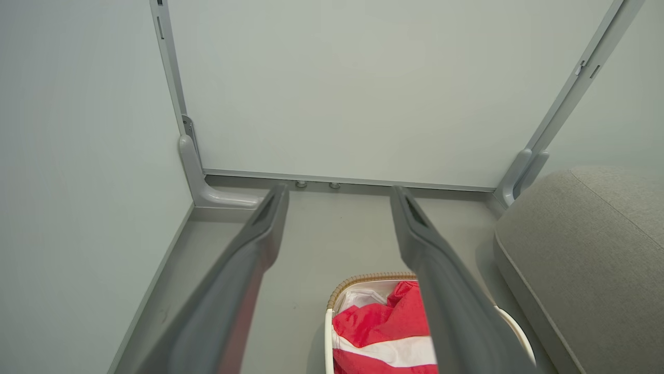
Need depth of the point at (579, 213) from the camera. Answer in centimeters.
Approximately 43.7 cm.

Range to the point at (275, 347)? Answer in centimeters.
Approximately 46.8 cm.

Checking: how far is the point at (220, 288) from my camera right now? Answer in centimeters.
Approximately 6.2 cm.

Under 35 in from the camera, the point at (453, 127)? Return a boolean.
True

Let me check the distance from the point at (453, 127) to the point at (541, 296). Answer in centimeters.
Approximately 44.8 cm.

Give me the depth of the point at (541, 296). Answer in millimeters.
Approximately 478 mm.

